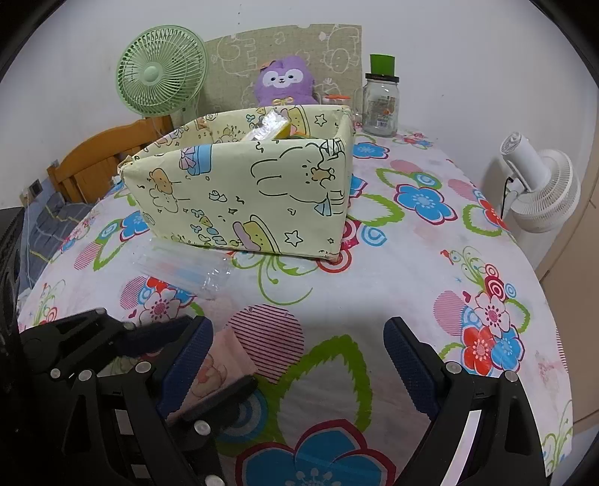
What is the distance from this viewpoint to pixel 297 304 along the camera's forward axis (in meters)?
0.159

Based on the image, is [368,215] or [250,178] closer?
[250,178]

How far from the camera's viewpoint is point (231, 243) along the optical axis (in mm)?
187

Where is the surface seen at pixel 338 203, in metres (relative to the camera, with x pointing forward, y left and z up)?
(0.141, -0.026, 0.033)

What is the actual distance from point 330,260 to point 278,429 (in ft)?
0.418

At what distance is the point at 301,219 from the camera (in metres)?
0.155

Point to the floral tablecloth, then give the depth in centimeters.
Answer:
(412,262), 17.7 centimeters

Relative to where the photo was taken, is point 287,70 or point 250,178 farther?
point 287,70

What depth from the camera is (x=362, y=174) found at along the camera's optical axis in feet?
0.947

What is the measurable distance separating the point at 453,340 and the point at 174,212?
0.781 feet

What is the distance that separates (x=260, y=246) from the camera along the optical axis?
0.182 meters

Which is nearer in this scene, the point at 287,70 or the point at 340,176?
the point at 340,176

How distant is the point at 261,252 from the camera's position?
0.651ft

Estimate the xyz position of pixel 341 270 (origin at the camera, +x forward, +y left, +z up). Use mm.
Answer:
(177, -34, -11)

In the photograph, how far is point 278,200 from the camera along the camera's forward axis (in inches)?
5.77

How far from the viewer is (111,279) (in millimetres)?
188

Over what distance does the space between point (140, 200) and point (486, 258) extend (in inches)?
13.00

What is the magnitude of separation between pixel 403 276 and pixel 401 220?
7.5cm
